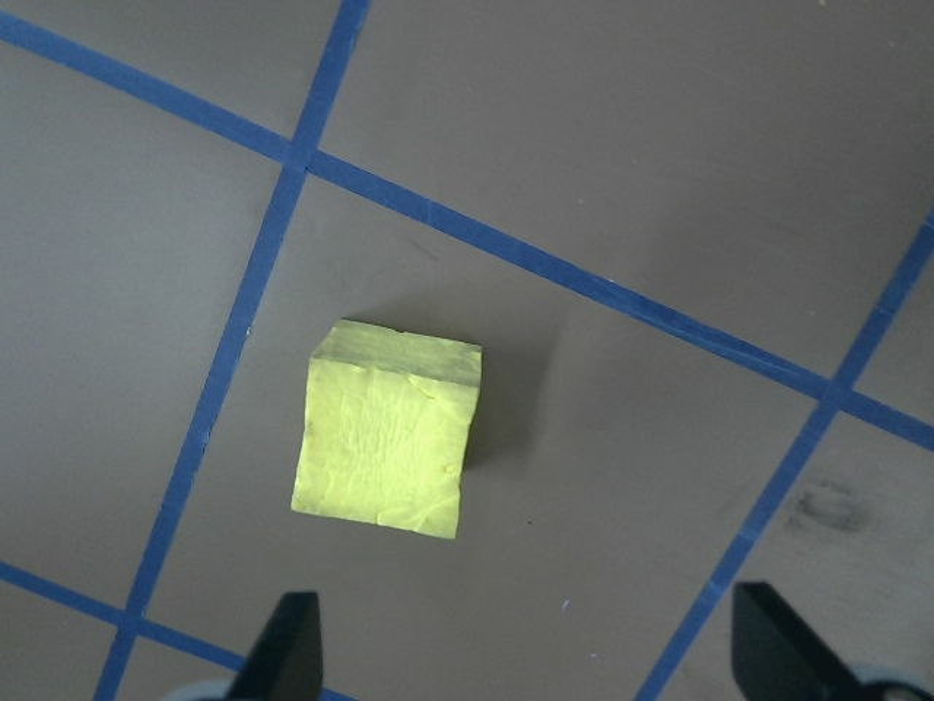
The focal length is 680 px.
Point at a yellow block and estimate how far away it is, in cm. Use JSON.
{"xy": [390, 402], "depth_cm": 23.1}
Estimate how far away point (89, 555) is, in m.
0.32
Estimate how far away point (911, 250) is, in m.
0.27
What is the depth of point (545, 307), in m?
0.28
